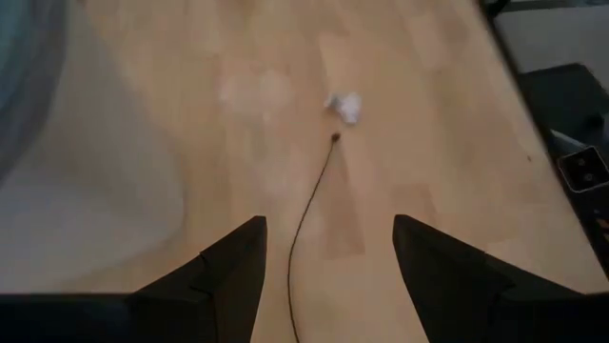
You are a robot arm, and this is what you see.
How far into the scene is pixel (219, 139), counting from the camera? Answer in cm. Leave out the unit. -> 34.3
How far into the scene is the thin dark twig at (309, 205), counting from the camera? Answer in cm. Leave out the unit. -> 32.0
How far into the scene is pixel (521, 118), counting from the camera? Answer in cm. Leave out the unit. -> 37.7
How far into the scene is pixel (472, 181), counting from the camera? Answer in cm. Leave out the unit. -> 34.1
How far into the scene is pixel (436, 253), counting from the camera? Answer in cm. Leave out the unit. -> 7.8
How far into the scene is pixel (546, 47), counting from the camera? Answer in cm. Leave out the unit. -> 159.7
